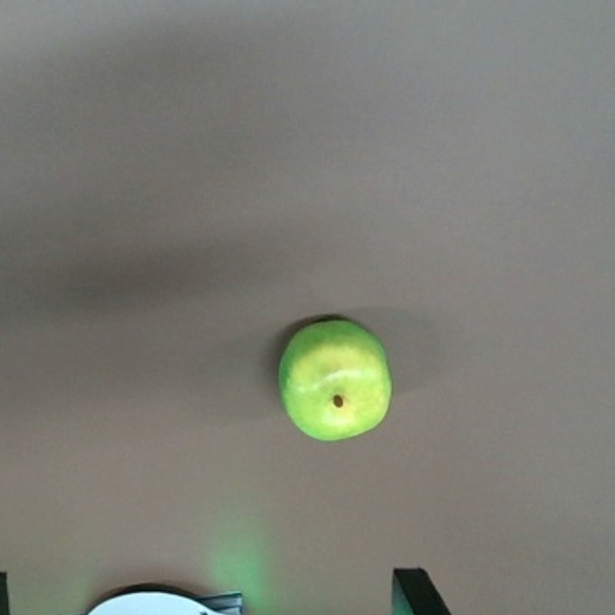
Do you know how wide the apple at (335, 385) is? 7.5 cm
